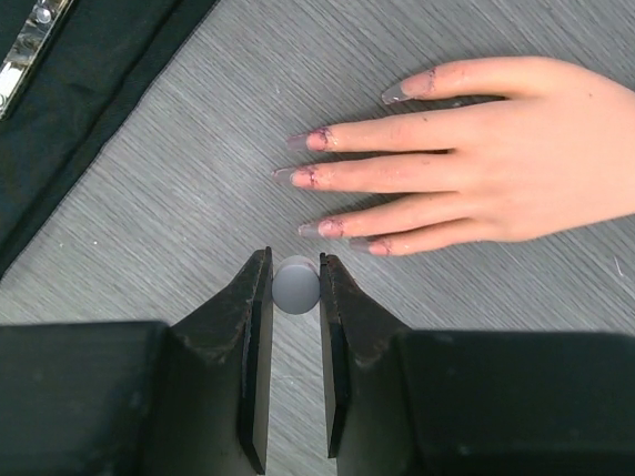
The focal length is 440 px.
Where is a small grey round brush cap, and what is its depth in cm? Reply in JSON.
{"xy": [295, 285], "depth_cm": 13.5}
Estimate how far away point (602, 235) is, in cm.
23.7
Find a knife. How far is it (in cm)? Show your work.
Position in the image: (39, 29)
Edge pixels: (25, 22), (52, 36)
Size in the image = √((52 - 25)² + (36 - 22)²) = 30 px
Physical size ≈ 1.3 cm
Depth = focal length · physical size / size in the image = 440 · 1.3 / 30 = 19.1 cm
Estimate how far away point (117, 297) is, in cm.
23.9
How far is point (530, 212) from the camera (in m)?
0.198
